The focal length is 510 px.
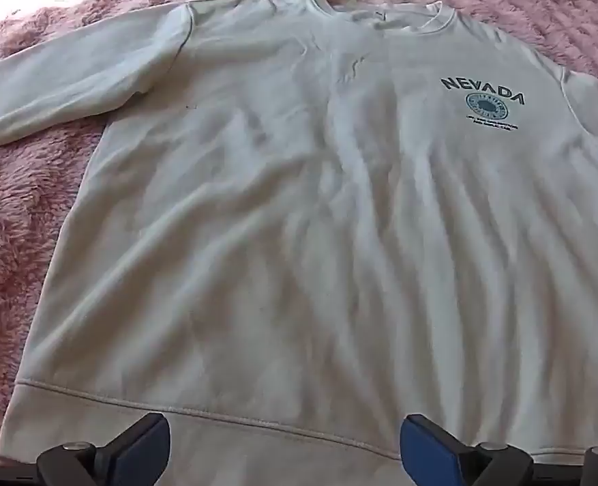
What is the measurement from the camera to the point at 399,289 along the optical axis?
35.2 centimetres

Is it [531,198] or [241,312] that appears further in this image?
[531,198]

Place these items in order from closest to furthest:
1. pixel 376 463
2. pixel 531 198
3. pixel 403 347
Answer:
pixel 376 463, pixel 403 347, pixel 531 198

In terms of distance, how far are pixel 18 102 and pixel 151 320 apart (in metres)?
0.307

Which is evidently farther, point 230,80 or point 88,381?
point 230,80

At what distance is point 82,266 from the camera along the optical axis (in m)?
0.330

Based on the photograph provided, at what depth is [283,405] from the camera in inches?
11.38

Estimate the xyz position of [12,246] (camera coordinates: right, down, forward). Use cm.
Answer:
(-21.5, -0.2, 34.4)

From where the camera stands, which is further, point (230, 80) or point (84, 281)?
point (230, 80)

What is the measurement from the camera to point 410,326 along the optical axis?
33.5 centimetres

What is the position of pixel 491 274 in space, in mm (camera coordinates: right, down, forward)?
(145, 21, 366)

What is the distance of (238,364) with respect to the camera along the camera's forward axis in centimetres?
30.2

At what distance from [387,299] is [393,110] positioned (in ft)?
0.706

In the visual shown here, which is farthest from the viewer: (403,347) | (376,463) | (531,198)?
(531,198)

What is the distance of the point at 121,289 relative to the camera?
318mm

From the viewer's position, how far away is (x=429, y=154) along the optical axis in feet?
1.449

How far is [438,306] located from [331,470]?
0.139 meters

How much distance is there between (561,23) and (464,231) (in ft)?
1.857

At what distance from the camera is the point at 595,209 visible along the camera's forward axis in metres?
0.425

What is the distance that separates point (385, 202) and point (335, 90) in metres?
0.152

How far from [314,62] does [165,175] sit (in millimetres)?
219

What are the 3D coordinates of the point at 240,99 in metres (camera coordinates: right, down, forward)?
(-0.054, -0.136, 0.468)

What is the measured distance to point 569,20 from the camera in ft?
2.386
